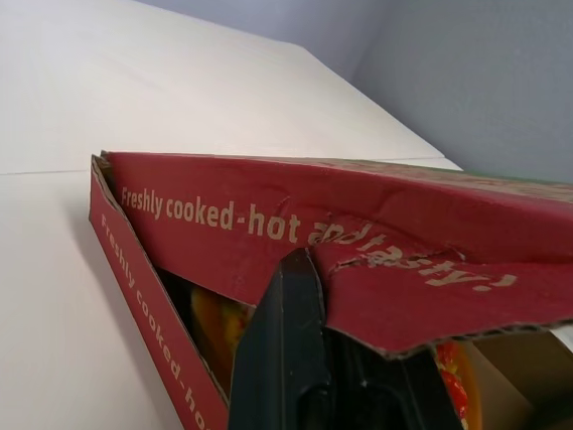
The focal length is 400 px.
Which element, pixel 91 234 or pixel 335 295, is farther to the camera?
pixel 91 234

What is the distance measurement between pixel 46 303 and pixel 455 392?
19.7 cm

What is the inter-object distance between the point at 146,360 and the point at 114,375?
0.01 m

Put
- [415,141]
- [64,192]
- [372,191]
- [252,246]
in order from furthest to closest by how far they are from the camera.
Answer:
[415,141] > [64,192] > [252,246] > [372,191]

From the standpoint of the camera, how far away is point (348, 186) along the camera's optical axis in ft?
0.30

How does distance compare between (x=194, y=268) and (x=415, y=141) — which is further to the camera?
(x=415, y=141)

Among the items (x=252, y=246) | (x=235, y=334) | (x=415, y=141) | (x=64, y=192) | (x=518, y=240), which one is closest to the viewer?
(x=518, y=240)

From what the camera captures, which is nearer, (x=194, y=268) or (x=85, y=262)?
(x=194, y=268)

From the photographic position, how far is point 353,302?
0.07 metres

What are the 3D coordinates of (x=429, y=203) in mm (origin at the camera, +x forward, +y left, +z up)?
(75, -27, 2)

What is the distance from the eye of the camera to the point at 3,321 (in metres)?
0.15

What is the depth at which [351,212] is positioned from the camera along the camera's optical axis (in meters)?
0.09

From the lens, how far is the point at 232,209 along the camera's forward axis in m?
0.12

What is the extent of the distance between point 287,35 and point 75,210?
2.397ft

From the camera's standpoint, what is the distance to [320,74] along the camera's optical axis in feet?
2.60

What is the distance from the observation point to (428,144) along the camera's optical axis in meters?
0.74

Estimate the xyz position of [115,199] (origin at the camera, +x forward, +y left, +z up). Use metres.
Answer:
(0.189, 0.083, 0.007)

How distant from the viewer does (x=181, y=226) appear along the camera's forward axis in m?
0.15

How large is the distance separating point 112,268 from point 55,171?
0.08 metres

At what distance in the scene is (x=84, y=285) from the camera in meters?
0.18

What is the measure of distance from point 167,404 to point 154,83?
322mm

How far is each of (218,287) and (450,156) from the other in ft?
2.25

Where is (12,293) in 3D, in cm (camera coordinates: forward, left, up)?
(16.3, 11.6, -3.3)
